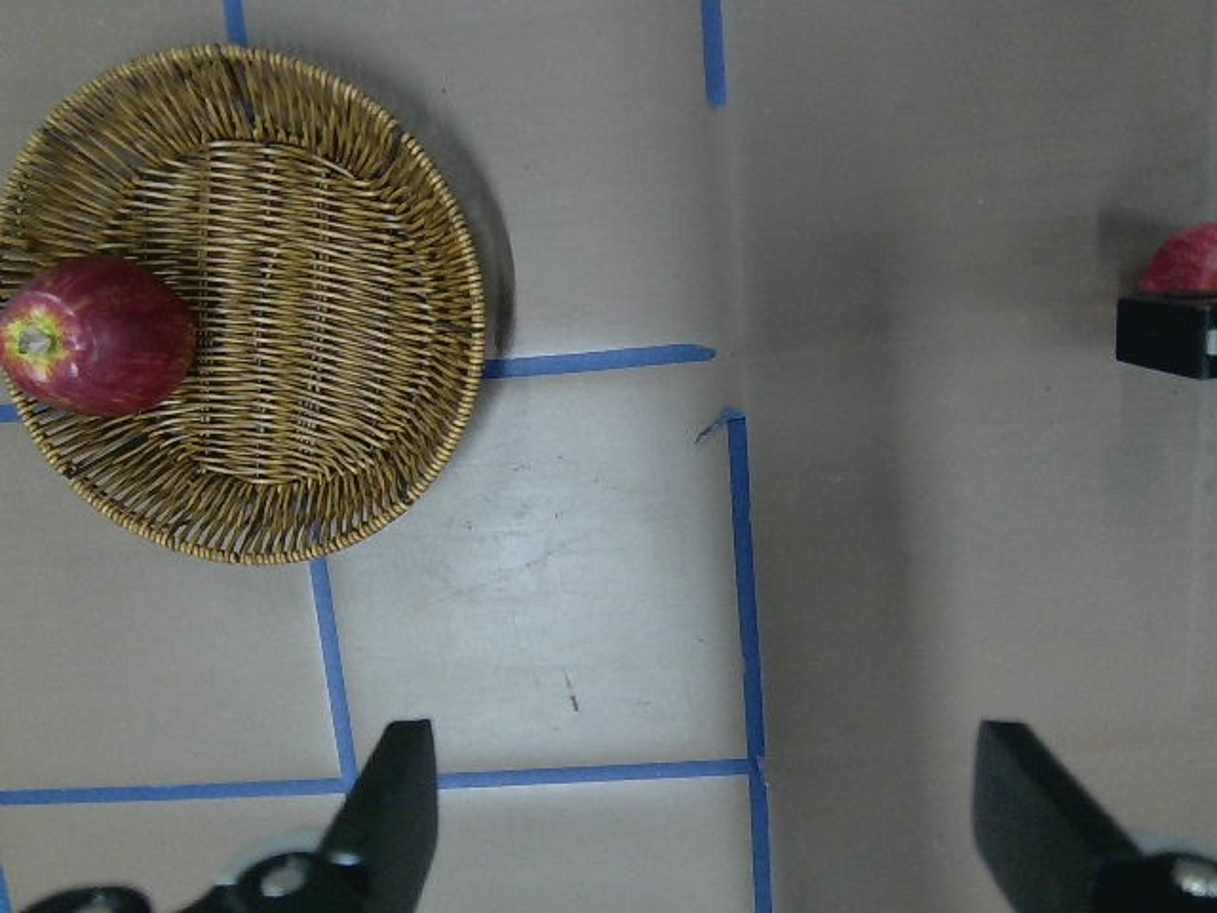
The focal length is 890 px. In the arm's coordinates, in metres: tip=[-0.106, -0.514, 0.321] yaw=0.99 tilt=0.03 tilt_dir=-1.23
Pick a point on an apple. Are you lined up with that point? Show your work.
Apple: pixel (96, 333)
Where the gripper would land: (671, 391)
Gap right in the picture ≈ -0.257 m
Gap up in the picture ≈ 0.041 m
Picture right, in the arm's axes = (cos(yaw), sin(yaw)) = (cos(0.99), sin(0.99)) = (0.549, 0.836)
Picture up, in the arm's axes = (-sin(yaw), cos(yaw)) = (-0.836, 0.549)
Move = gap right × picture right + gap up × picture up = -0.257 × (0.549, 0.836) + 0.041 × (-0.836, 0.549) = (-0.175, -0.192) m
Goal = tip + move = (-0.106, -0.514) + (-0.175, -0.192) = (-0.281, -0.706) m
Length of the move = √((-0.175)² + (-0.192)²) = 0.260 m
Lined up (within 0.02 m)? 0.260 ≥ 0.02, so no
